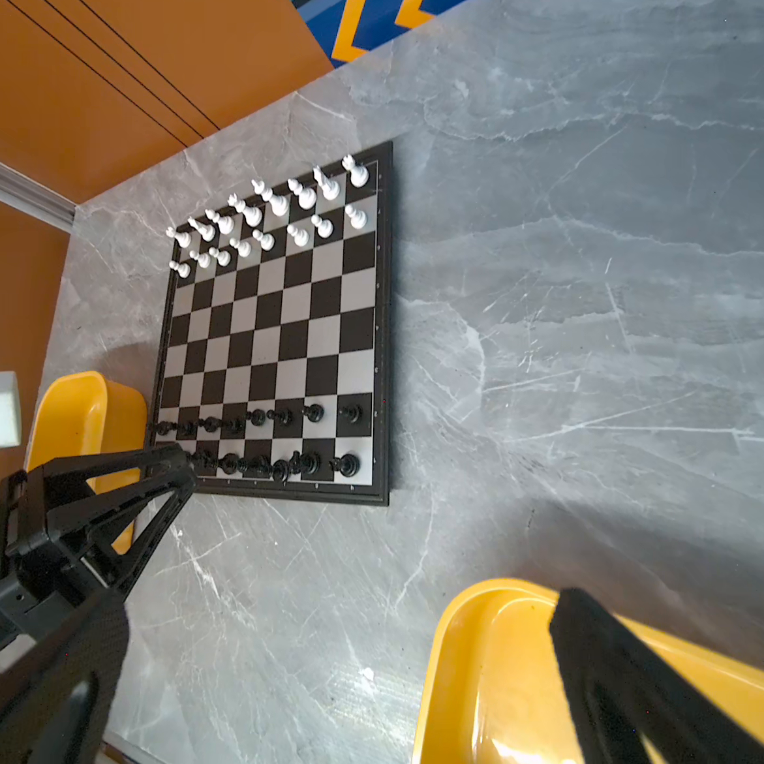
Where do I need to move, side to side and up and down, to be pointing at the yellow tray at (492, 700)? Use a full sentence.
=> Aiming the tool tip at the yellow tray at (492, 700) without moving forward requires 4.1 in right and 9.1 in down.
Please estimate the fingertips' distance from the board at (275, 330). Use a full sentence.
=> The Euclidean distance from the gripper fingertips to the board is 14.5 in.
